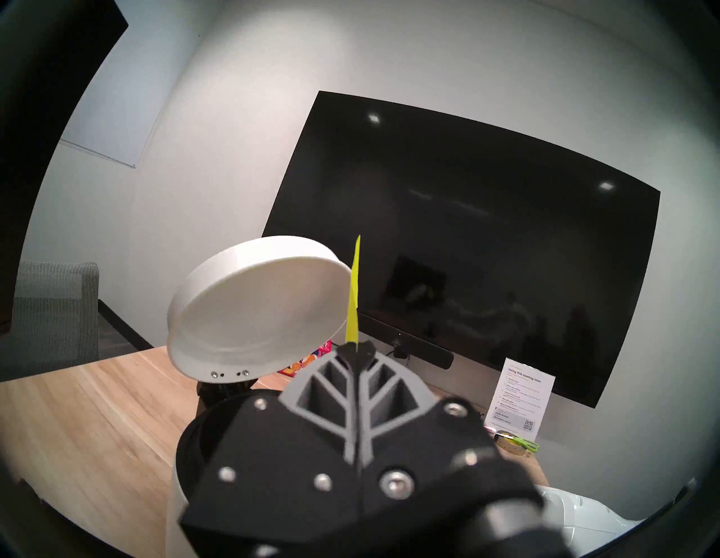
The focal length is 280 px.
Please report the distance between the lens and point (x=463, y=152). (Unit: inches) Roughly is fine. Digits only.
43
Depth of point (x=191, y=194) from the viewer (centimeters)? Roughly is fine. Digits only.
165
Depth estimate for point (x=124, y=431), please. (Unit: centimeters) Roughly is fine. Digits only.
38
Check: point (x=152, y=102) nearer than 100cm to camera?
no
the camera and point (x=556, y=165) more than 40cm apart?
yes
